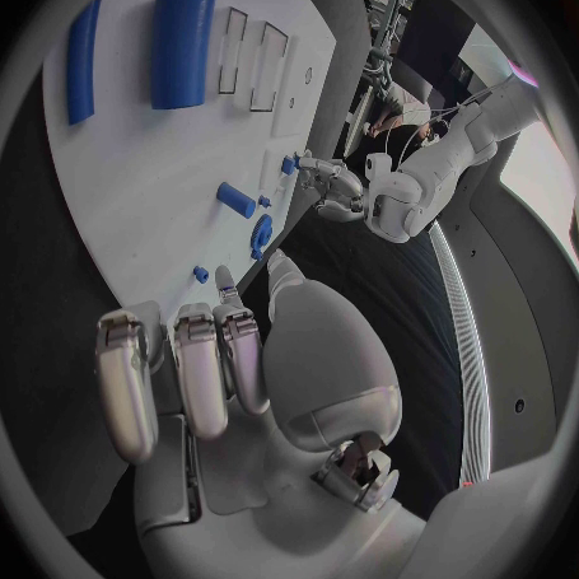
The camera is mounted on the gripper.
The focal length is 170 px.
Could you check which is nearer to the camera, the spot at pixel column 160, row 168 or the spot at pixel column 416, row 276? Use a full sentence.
Weighing the spot at pixel column 160, row 168 against the spot at pixel column 416, row 276 for camera distance, the nearer is the spot at pixel column 160, row 168.

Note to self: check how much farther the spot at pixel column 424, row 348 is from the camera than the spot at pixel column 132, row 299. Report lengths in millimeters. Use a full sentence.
From the camera, the spot at pixel column 424, row 348 is more distant than the spot at pixel column 132, row 299 by 997 mm.

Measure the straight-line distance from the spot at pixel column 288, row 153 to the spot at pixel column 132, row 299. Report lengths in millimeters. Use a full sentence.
The vector from the spot at pixel column 288, row 153 to the spot at pixel column 132, row 299 has a length of 274 mm.

